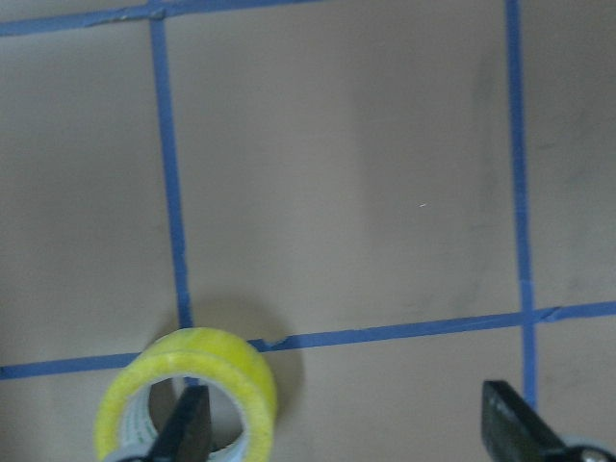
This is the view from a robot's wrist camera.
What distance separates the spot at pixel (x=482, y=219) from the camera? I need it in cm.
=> 31.4
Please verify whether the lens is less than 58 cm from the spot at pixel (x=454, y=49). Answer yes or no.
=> yes
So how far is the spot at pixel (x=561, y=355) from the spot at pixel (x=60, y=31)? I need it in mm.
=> 419
